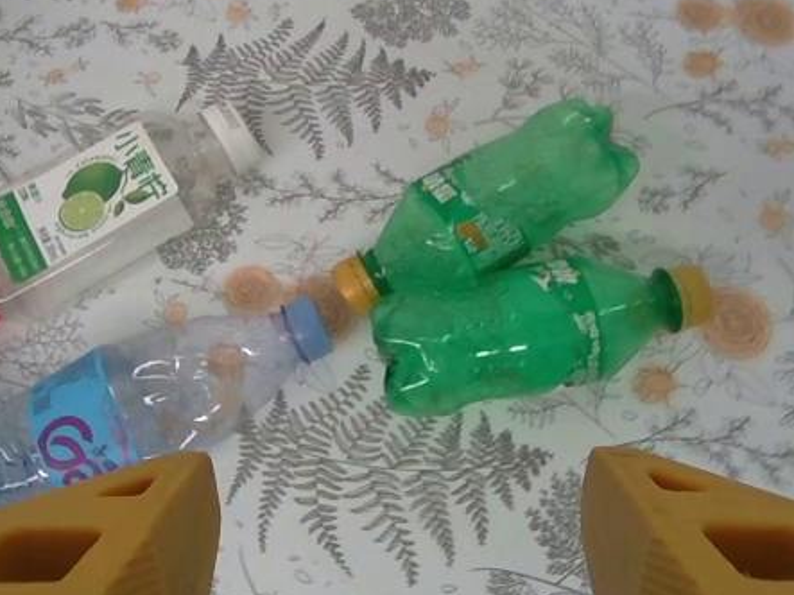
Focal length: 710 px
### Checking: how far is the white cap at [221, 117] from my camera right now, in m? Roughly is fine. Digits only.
0.38

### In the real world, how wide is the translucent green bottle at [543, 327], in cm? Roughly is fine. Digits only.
5

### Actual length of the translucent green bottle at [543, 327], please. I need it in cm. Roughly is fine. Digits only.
16

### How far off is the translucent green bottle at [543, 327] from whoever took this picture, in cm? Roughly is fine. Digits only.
31

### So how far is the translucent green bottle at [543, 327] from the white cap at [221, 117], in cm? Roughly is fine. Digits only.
20

